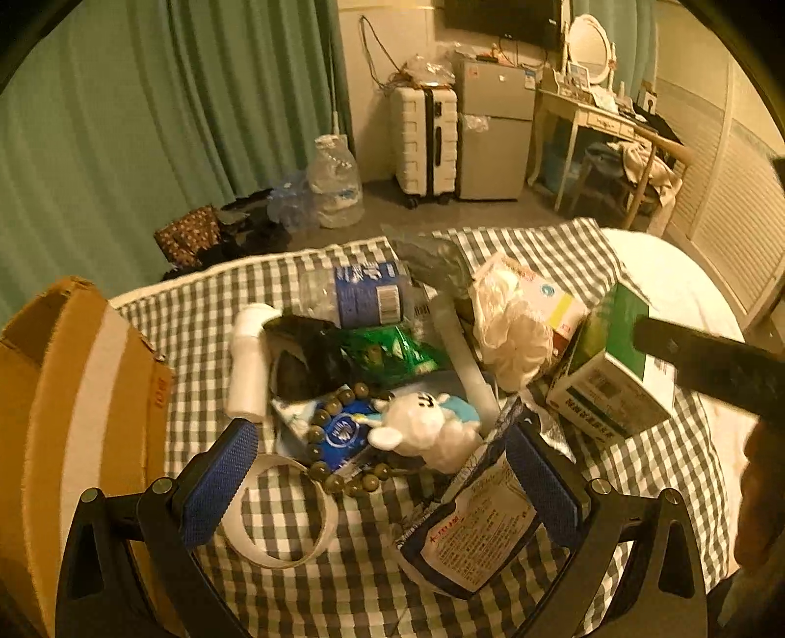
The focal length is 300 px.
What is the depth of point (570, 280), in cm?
27.5
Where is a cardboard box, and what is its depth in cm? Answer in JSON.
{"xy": [614, 390], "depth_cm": 14.9}
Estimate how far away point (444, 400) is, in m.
0.183
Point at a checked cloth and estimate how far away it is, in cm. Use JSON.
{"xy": [355, 590], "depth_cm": 14.5}
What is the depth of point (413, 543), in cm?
11.9
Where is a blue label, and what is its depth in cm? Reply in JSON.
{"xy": [366, 289], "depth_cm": 22.1}
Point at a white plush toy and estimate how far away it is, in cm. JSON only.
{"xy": [418, 424], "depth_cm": 16.1}
